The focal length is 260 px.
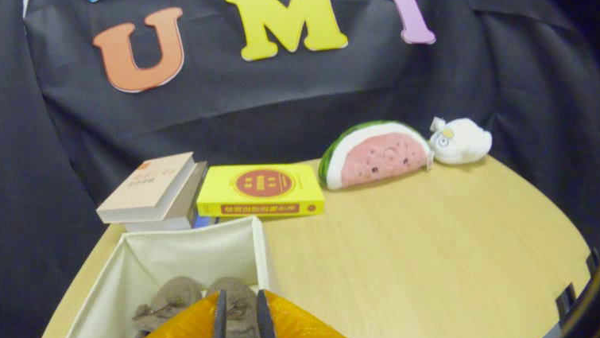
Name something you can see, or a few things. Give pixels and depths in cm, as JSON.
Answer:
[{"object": "yellow book", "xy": [260, 191], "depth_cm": 52.9}, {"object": "tan book", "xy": [149, 188], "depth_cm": 47.8}, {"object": "watermelon-slice plush", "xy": [377, 155], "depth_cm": 58.4}, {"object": "open cream fabric storage box", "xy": [188, 258], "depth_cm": 28.4}, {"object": "small white plush", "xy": [462, 139], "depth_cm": 59.7}]

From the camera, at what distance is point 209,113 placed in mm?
778

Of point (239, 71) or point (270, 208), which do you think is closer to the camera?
point (270, 208)

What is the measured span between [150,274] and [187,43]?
755 millimetres

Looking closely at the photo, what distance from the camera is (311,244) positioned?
43.7 cm

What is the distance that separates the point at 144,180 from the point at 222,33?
0.56 metres

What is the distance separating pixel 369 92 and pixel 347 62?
13.9 cm

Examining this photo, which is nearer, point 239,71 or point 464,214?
point 464,214

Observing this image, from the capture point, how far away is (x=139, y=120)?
0.73 metres

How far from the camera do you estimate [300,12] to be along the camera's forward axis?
0.68 m

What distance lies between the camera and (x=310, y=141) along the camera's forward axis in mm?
877

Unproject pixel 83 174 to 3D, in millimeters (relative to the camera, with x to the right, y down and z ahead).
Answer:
(-814, 13, 716)

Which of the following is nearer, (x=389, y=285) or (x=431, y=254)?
(x=389, y=285)

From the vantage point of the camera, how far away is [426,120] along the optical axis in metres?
0.92

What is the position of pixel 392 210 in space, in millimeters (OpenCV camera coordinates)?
(199, 95, 508)

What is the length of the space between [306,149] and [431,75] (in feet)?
2.00

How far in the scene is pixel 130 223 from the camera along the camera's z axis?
0.43 m

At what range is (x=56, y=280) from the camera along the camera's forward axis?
0.51 metres
